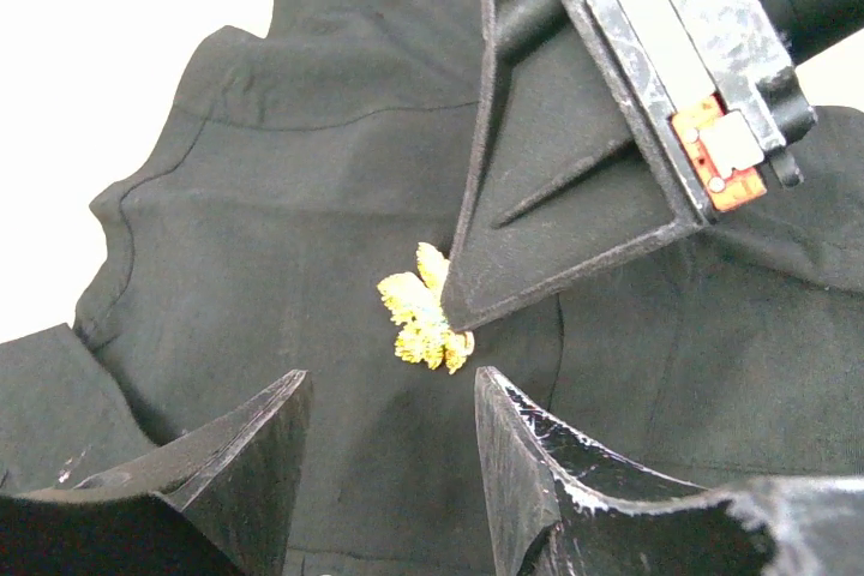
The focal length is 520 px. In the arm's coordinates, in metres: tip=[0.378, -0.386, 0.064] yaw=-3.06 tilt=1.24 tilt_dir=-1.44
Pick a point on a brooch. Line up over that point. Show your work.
Brooch: at (423, 322)
Going straight down, the gripper lands at: (412, 404)
Gap right in the picture: about 0.005 m
Gap up in the picture: about 0.026 m
Picture right, in the arm's axes = (cos(yaw), sin(yaw)) = (cos(-3.06), sin(-3.06)) = (-0.997, -0.082)
Picture up, in the arm's axes = (-sin(yaw), cos(yaw)) = (0.082, -0.997)
Move = gap right * picture right + gap up * picture up = 0.005 * (-0.997, -0.082) + 0.026 * (0.082, -0.997) = (-0.003, -0.026) m
Target = tip + move = (0.378, -0.386) + (-0.003, -0.026) = (0.375, -0.412) m
Length of the move = sqrt((-0.003)^2 + (-0.026)^2) = 0.026 m
Lined up already (within 0.02 m)? 0.026 >= 0.02, so no
